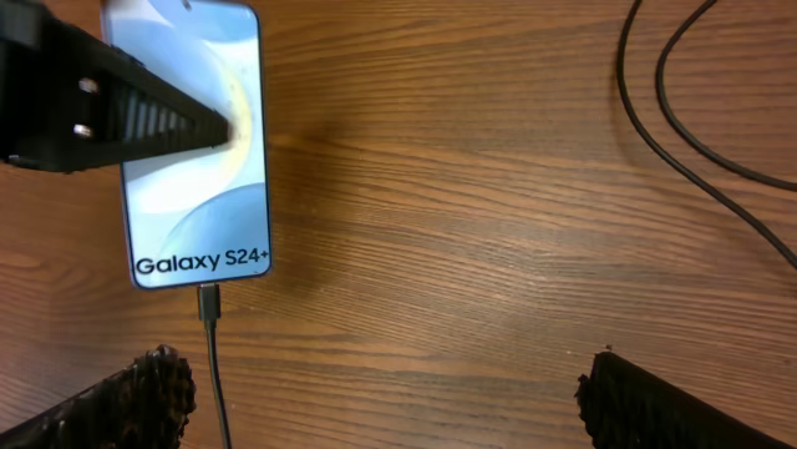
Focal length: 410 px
Report the distance the phone near 194,191 lies ahead of the fingertips along the gripper's heading.
Approx. 0.136 metres.
State the lateral offset of the phone near 194,191 with respect to the gripper tips.
0.111 metres to the left.
